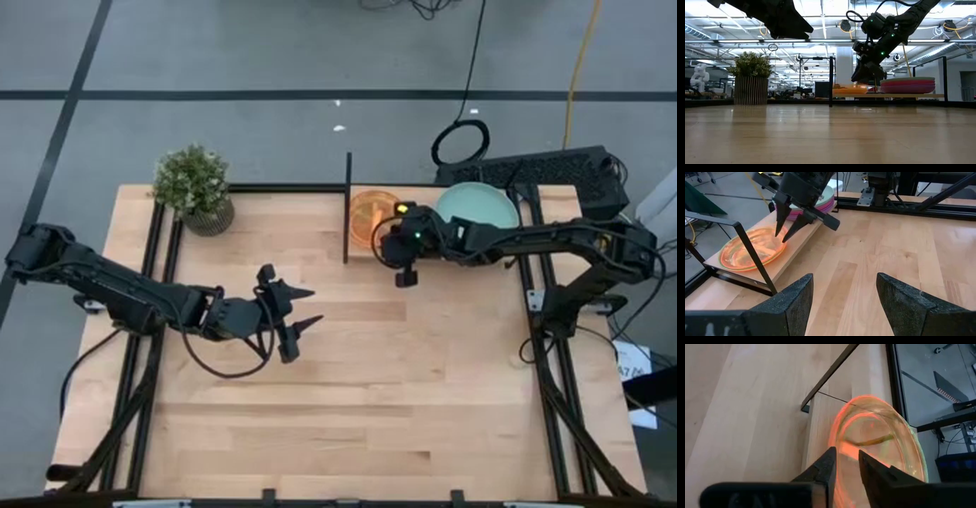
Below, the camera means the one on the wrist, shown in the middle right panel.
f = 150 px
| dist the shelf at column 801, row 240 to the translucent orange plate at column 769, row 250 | 0.3ft. |
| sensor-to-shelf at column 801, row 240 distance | 1.3ft. |
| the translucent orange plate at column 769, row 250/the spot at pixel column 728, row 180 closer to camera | The translucent orange plate at column 769, row 250. |
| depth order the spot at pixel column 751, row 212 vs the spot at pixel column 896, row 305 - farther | The spot at pixel column 751, row 212. |
